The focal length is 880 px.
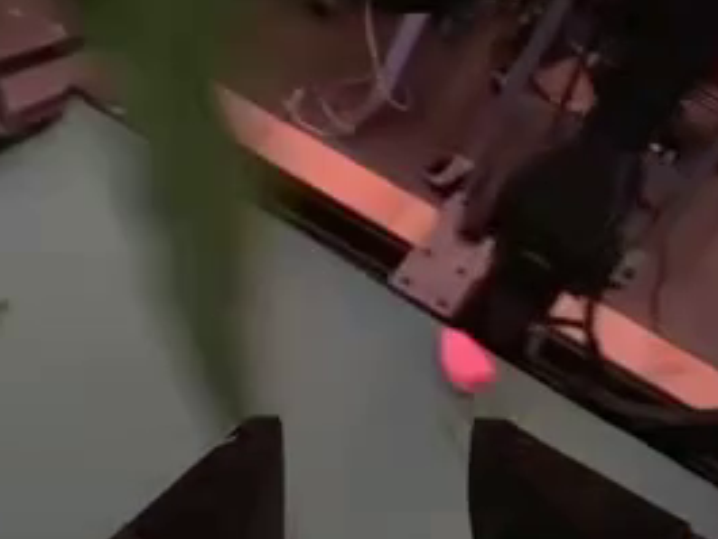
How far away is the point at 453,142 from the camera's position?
3.123 m

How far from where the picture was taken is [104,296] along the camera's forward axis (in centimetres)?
53.4

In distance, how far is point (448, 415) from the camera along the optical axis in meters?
0.571

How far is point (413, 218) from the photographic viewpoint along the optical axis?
760mm

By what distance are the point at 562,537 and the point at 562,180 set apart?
50.3cm

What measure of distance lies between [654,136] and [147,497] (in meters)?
0.357

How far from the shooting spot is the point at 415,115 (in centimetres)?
319.1

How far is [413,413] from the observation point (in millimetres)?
560

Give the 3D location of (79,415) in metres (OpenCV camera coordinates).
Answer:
(-0.149, 0.078, 0.455)

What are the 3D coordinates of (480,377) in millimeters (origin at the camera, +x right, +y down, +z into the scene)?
(80, 73, 589)

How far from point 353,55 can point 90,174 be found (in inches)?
111.68

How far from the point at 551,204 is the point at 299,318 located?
0.589 feet

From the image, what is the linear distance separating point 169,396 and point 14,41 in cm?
236.5

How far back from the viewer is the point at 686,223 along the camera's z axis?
11.187 feet

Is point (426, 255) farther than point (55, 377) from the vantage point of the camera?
Yes

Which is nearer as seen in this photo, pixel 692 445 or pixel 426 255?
pixel 692 445

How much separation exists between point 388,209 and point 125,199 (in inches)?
9.28

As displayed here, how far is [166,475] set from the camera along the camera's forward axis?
0.447m

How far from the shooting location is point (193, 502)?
79 millimetres

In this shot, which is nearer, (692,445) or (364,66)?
(692,445)

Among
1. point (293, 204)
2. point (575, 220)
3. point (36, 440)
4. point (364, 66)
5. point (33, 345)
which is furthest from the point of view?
point (364, 66)

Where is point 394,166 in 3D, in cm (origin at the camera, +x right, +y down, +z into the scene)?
(10.6, -32.2, 280.4)

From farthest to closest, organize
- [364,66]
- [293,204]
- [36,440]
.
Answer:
[364,66] > [293,204] > [36,440]
